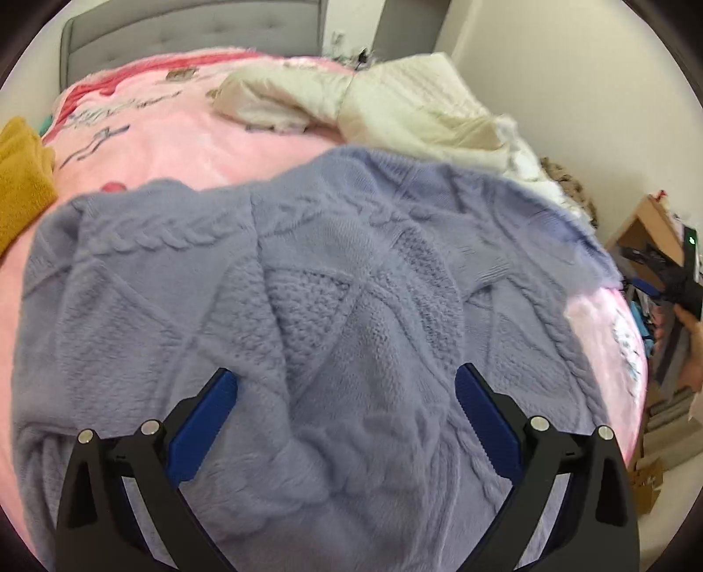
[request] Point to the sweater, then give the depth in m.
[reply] (343, 308), 0.151m
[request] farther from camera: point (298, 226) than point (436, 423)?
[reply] yes
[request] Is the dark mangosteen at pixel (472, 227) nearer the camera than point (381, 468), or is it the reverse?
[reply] not visible
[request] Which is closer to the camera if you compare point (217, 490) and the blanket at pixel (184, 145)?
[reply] point (217, 490)
